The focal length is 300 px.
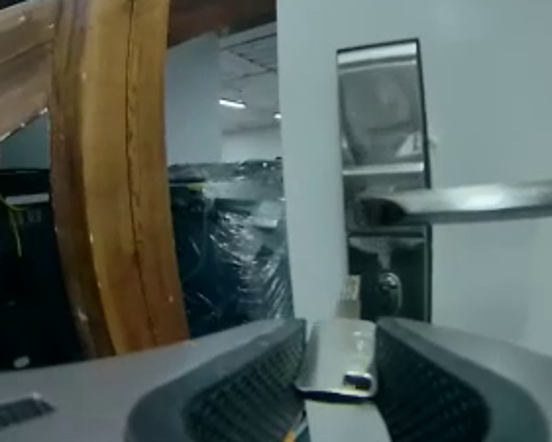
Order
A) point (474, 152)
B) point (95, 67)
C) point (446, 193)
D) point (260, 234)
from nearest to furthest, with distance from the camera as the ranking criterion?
point (446, 193) → point (474, 152) → point (95, 67) → point (260, 234)

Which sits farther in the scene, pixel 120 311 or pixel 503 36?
pixel 120 311

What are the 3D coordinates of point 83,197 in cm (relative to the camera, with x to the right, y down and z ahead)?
(-26.6, -2.4, 39.1)

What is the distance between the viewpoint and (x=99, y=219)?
0.41 m

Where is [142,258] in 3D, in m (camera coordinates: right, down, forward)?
(-0.210, 0.062, 0.471)

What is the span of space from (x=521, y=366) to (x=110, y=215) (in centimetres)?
47.3

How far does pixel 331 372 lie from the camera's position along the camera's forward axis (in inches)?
4.11

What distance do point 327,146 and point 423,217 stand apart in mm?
113

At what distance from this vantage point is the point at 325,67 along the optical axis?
220 mm

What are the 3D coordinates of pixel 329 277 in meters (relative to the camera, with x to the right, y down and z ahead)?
(0.045, 0.050, 0.258)

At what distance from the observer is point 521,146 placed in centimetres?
15.5

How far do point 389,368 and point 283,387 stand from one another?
37 mm

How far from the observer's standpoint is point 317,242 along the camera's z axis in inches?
10.09

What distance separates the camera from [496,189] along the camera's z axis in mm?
128

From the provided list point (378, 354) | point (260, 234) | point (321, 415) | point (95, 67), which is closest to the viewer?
point (378, 354)

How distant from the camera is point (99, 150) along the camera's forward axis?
1.299 feet

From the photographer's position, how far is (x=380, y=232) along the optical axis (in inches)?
8.56

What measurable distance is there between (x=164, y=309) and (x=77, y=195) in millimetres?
227

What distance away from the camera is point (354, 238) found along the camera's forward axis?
0.759ft

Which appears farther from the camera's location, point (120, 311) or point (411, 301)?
point (120, 311)

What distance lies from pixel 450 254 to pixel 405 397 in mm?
148

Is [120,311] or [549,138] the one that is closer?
[549,138]

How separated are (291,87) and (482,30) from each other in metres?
0.16
